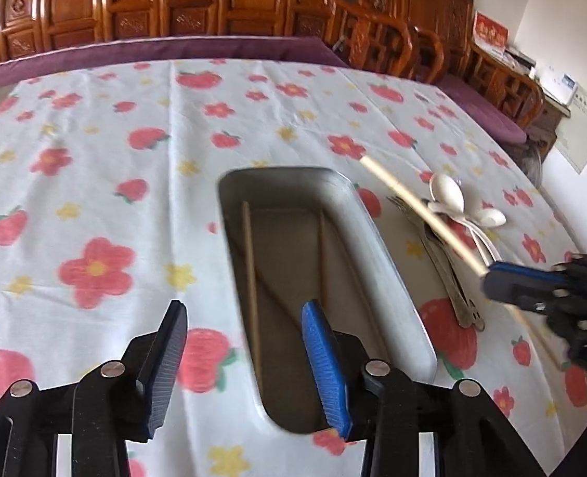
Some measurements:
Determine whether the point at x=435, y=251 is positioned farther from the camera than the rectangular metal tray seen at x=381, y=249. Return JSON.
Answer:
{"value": true}
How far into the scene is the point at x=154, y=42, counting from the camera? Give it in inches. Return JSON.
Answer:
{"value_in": 34.5}
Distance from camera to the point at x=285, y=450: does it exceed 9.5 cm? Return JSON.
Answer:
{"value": true}
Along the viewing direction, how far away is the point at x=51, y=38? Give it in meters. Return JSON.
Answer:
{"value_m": 0.773}
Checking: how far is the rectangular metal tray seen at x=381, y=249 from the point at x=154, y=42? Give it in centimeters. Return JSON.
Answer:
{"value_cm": 107.1}
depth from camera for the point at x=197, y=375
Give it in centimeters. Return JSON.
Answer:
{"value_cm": 20.1}
